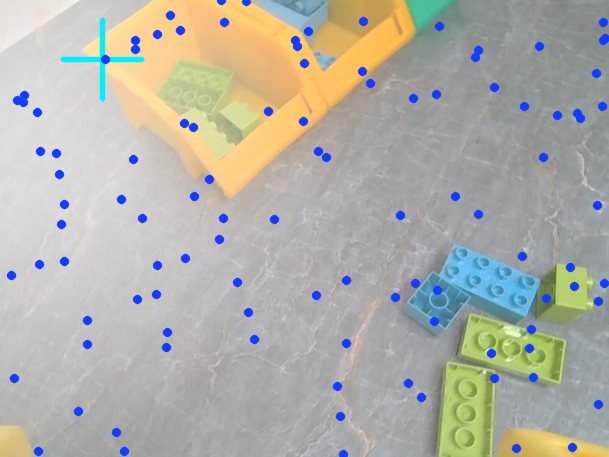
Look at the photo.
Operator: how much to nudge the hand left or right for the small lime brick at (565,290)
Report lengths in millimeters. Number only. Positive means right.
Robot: 205
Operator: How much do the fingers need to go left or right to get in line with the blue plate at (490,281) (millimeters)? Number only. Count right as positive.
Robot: 164
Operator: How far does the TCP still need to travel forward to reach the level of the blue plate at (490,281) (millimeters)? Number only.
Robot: 233
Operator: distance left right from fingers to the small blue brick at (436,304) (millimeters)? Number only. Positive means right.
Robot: 128
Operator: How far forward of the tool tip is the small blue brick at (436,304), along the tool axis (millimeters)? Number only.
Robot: 232
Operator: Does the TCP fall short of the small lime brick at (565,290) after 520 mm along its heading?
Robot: no
